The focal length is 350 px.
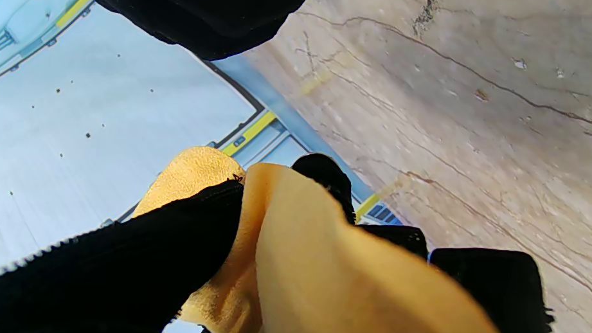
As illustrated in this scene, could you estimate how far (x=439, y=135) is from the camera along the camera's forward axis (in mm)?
235

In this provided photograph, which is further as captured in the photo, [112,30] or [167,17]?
[112,30]

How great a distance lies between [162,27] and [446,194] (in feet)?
0.766

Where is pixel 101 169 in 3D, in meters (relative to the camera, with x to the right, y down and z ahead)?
(-0.309, 0.006, 0.567)

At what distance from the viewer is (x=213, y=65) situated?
0.639 meters

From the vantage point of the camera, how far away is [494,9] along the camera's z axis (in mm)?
139

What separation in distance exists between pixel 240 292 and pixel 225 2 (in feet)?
0.396

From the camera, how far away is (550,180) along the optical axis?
0.170 m

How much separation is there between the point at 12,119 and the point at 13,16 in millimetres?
309

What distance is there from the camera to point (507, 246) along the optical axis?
0.819 ft

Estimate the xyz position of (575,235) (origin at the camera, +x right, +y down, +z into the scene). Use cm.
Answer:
(14.7, 3.6, 17.8)

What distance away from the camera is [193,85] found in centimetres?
62.6

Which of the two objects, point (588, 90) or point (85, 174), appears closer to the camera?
point (588, 90)

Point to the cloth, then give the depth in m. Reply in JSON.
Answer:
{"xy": [312, 288], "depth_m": 0.070}

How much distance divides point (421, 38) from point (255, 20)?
0.088 m

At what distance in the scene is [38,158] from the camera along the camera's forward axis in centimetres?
60.0

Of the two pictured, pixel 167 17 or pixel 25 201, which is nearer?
pixel 167 17

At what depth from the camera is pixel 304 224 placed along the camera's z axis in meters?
0.079
